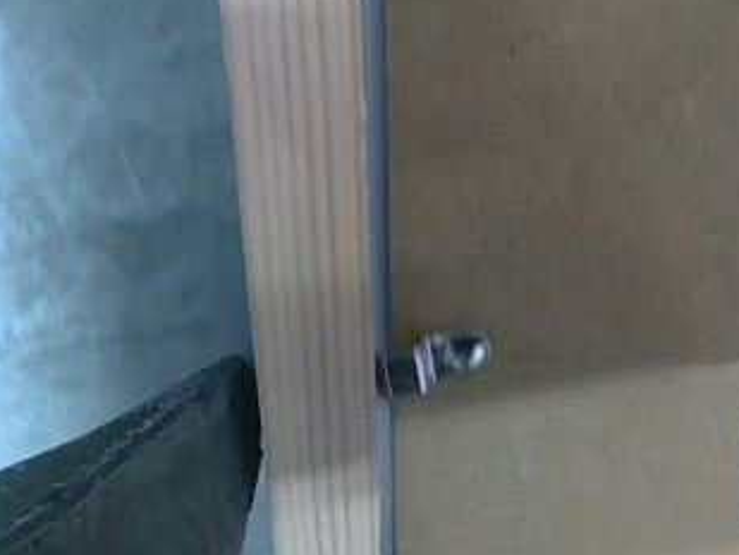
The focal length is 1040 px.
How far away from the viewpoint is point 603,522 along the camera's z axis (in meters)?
0.174

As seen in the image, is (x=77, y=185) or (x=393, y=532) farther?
(x=393, y=532)

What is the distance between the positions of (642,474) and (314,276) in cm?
7.3

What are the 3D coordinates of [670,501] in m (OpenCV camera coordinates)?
(0.052, 0.039, 0.174)

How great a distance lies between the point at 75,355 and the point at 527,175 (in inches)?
2.67

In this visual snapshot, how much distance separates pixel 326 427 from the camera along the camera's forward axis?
14.4 centimetres

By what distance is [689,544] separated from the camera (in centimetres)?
17.9

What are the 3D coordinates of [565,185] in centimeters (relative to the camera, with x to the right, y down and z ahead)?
(2.8, -1.3, 14.5)

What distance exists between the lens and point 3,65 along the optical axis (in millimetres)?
132

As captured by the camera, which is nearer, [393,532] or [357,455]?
[357,455]

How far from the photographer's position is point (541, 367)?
0.159 metres

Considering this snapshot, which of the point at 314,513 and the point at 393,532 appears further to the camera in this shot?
the point at 393,532

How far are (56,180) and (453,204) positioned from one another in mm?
51

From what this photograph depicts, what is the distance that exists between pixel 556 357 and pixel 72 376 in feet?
0.229

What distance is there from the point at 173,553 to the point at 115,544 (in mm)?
16

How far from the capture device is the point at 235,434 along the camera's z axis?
142 millimetres

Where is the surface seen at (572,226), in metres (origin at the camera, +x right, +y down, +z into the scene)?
(0.030, -0.007, 0.148)

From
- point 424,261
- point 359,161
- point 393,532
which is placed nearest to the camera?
point 359,161

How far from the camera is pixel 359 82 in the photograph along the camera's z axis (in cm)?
12.3

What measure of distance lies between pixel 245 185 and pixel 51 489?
4.2 cm

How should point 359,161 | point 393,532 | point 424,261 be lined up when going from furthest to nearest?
1. point 393,532
2. point 424,261
3. point 359,161

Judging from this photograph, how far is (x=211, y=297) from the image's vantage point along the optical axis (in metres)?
0.151

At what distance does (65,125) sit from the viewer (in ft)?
0.448
